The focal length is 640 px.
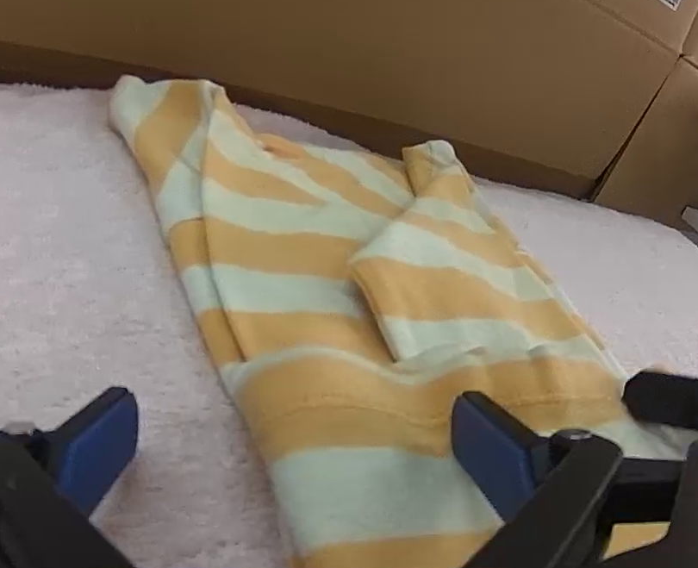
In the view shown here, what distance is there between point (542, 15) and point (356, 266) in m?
0.284

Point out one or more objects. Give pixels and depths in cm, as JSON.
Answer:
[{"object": "orange-and-cream striped shirt", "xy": [308, 240], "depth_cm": 25.8}]

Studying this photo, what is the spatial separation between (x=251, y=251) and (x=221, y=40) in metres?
0.173

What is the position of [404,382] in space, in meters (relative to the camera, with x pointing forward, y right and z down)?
(0.183, 0.016, 0.028)

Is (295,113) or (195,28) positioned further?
(295,113)

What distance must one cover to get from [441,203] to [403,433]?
7.60 inches

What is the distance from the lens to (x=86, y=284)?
0.206m

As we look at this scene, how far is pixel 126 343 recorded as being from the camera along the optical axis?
19.1 centimetres

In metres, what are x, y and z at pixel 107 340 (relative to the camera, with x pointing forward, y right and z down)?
(0.189, -0.074, 0.018)

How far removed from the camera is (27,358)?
6.65 inches

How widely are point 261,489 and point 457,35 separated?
33.4 cm

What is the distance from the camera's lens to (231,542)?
148mm

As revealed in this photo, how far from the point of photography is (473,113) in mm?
449

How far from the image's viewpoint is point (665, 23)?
451mm

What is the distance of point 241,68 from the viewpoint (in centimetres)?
36.8

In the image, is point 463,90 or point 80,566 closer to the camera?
point 80,566

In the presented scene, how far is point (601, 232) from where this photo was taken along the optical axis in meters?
0.459

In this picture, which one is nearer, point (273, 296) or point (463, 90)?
point (273, 296)
